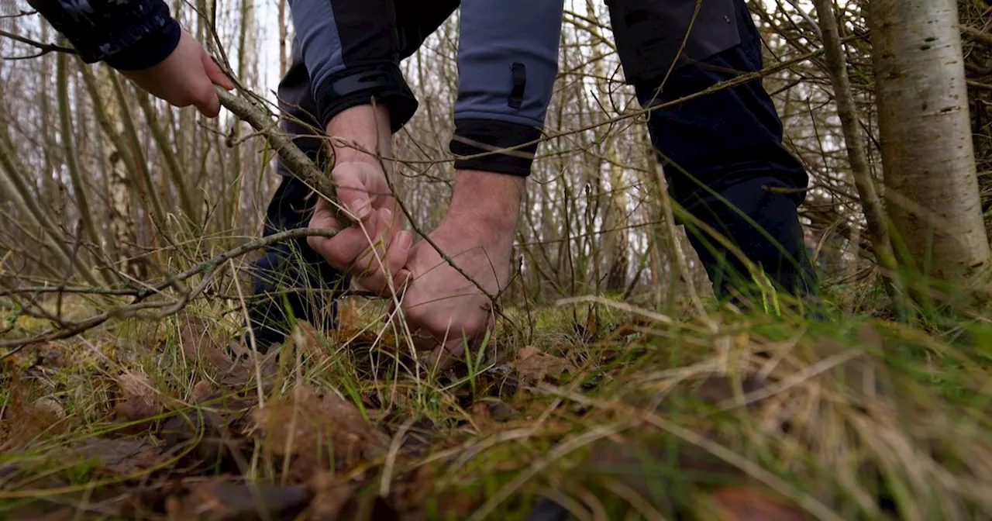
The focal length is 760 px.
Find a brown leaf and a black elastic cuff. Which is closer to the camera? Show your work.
Brown leaf: pixel (318, 429), depth: about 45.2 cm
Black elastic cuff: pixel (367, 91), depth: about 76.6 cm
Comparison: 45.2 < 76.6
Answer: brown leaf
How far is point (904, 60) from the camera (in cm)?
63.5
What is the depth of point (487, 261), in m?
0.737
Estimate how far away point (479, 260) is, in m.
0.730
